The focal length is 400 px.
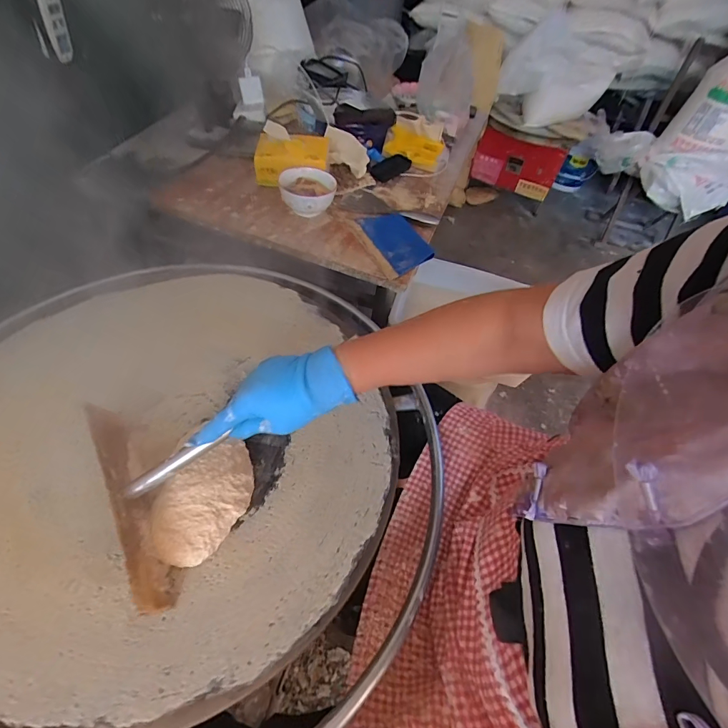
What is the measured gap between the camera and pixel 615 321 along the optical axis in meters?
0.279

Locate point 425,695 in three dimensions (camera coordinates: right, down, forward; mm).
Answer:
(68, 370, 442)

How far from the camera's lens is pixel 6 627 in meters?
0.362

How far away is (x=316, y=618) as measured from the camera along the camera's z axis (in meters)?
0.391

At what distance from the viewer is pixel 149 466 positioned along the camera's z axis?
45.2 centimetres

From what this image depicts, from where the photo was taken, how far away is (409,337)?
390 millimetres

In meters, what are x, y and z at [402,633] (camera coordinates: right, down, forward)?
(0.041, 0.292, 0.429)

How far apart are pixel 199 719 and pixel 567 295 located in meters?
0.473

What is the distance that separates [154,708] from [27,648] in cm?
12.9

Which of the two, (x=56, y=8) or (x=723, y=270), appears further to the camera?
(x=56, y=8)

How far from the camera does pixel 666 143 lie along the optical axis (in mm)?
1391

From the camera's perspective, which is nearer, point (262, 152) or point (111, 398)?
point (111, 398)

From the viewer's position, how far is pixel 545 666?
254 millimetres

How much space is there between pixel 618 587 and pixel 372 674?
29.5 cm

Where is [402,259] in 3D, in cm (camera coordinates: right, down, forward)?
(7.6, -20.8, 78.6)

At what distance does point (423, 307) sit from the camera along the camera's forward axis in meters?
1.003

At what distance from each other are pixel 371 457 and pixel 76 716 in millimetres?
351

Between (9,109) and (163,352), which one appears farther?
(9,109)

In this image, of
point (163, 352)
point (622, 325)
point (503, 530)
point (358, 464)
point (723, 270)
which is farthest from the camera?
point (163, 352)

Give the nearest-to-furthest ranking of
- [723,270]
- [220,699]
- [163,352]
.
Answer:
[723,270] < [220,699] < [163,352]

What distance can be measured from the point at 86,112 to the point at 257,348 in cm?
79.7

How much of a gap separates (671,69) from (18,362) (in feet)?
7.135

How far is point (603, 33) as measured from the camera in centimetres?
122.1
